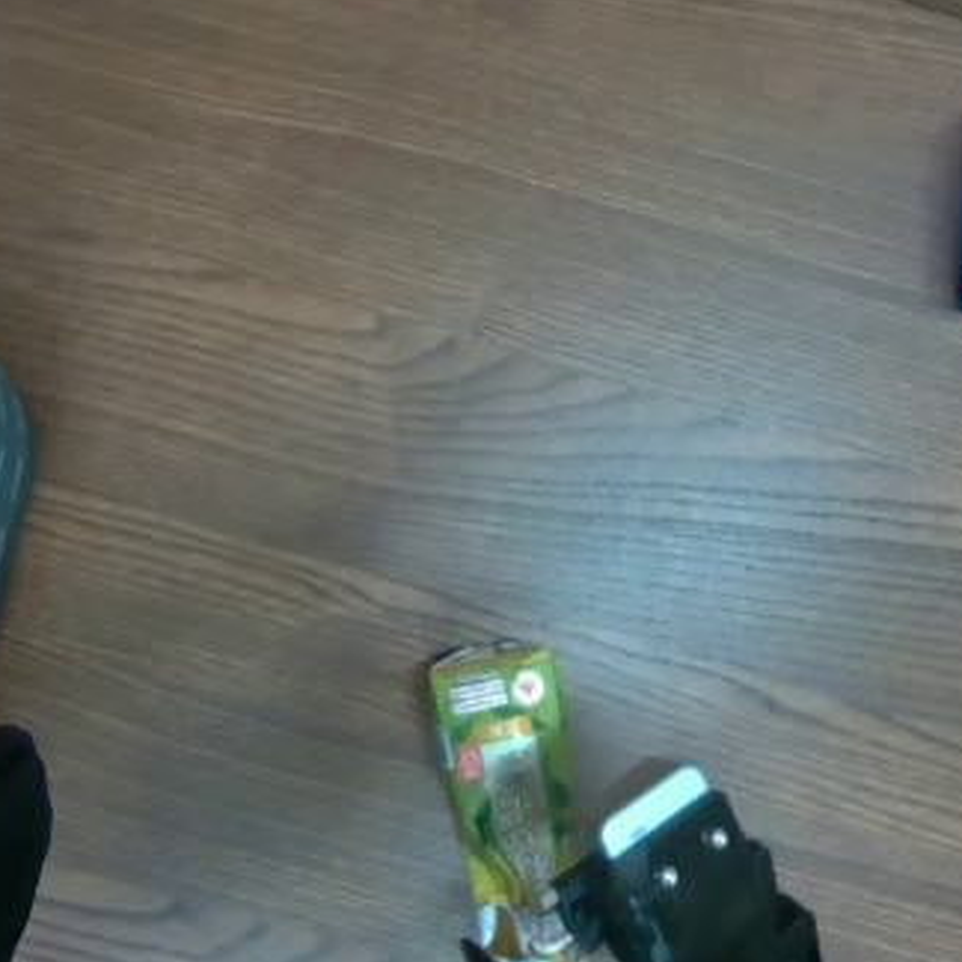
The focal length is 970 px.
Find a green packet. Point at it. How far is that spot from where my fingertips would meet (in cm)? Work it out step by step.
Where the fingertips would meet: at (528, 784), depth ≈ 9.5 cm
Green packet: at (494, 678), depth ≈ 41.5 cm
Ahead = object depth − fingertip depth = 41.5 − 9.5 = 32.0 cm
Right of the fingertips ≈ -1.8 cm
Down from the fingertips ≈ 6.7 cm
Total distance = √(ahead² + right² + down²) = √(32.0² + (-1.8)² + 6.7²) = 32.7 cm
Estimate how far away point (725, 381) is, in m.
0.49
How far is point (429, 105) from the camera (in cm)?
49.7
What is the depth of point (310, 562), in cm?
45.7
